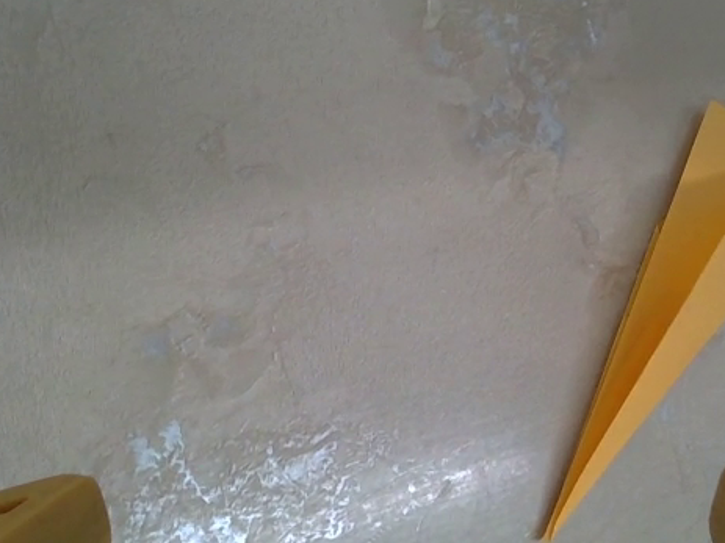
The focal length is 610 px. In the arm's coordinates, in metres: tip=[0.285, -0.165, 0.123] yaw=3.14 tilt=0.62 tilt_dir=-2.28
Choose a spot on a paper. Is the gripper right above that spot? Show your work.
Paper: at (702, 265)
Spot straight below the gripper: (258, 381)
Error right in the picture: about 0.187 m
Error up in the picture: about 0.037 m
Picture right, in the arm's axes = (cos(yaw), sin(yaw)) = (cos(3.14), sin(3.14)) = (-1.000, 0.002)
Picture up, in the arm's axes = (-sin(yaw), cos(yaw)) = (-0.002, -1.000)
Move = error right * picture right + error up * picture up = 0.187 * (-1.000, 0.002) + 0.037 * (-0.002, -1.000) = (-0.187, -0.037) m
Target = tip + move = (0.285, -0.165) + (-0.187, -0.037) = (0.098, -0.202) m
Length of the move = sqrt((-0.187)^2 + (-0.037)^2) = 0.191 m
Lined up (within 0.02 m)? 0.191 >= 0.02, so no
